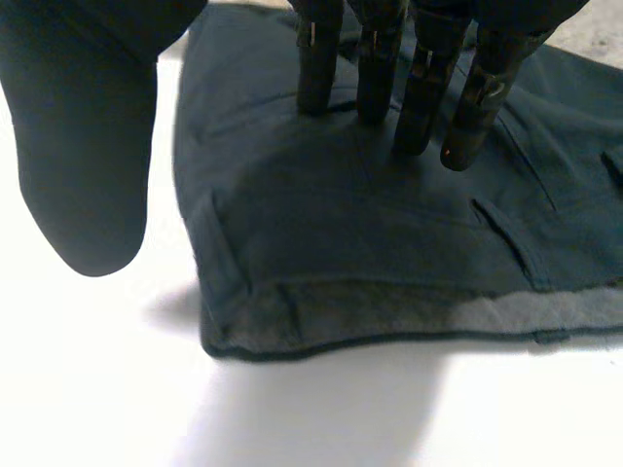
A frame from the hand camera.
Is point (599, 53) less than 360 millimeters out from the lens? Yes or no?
No
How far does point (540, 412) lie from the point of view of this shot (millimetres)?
Point (540, 412) sits about 226 millimeters away.
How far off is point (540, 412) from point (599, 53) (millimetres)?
Roughly 545 millimeters in a straight line.
